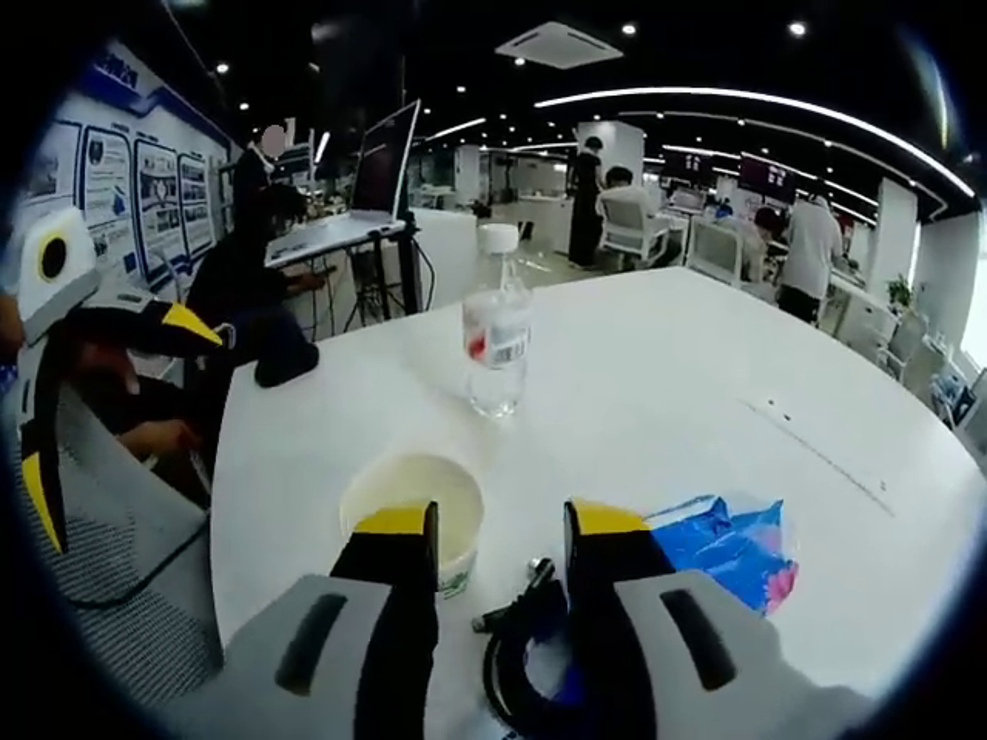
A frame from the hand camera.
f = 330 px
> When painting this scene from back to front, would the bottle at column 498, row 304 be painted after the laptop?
Yes.
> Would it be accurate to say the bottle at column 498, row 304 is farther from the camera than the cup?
Yes.
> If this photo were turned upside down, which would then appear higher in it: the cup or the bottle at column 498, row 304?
The cup.
